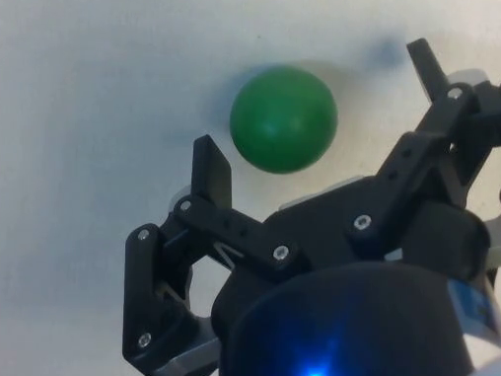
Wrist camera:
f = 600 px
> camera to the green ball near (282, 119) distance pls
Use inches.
8.9 in.
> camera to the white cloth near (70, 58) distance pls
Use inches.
10.1 in.
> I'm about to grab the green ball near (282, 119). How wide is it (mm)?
43 mm.
